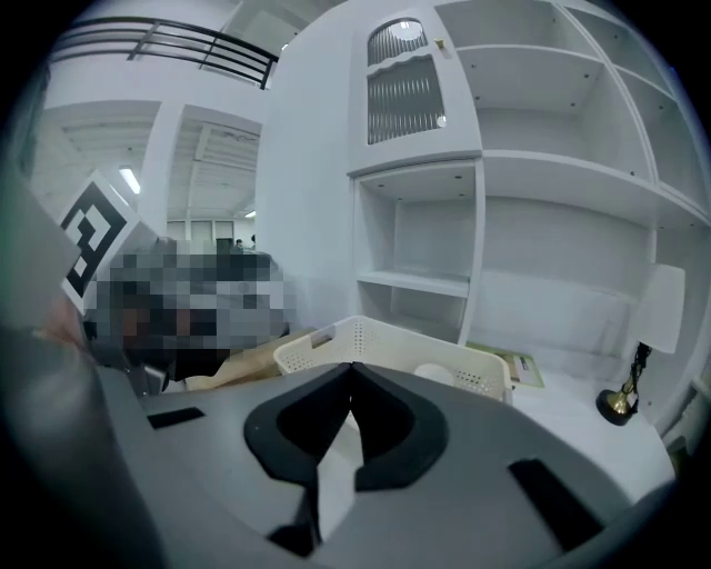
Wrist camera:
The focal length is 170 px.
**Give an estimate of the distance between the basket located at x=372, y=335 and the point located at x=439, y=376. No need to be exact.**
about 8in

**How far is the basket located at x=372, y=335 from me, looking through this camera? No need to be exact.**
about 17in

**Depth reading at the point located at x=439, y=376? No need to be exact.**
about 11in

**Can you measure the spot at x=292, y=269 to the spot at x=427, y=311? No need to be exact.**
about 33in

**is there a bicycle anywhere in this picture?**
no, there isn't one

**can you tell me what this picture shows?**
a fisheye view past a gripper with black fingers, showing a cream plastic basket and a small lamp on a white desk with empty shelves, plus a pixelated area on the left.

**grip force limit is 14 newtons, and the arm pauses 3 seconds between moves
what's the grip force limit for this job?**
the grip force limit is 14 newtons.

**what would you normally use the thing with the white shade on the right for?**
lighting up a desk or room

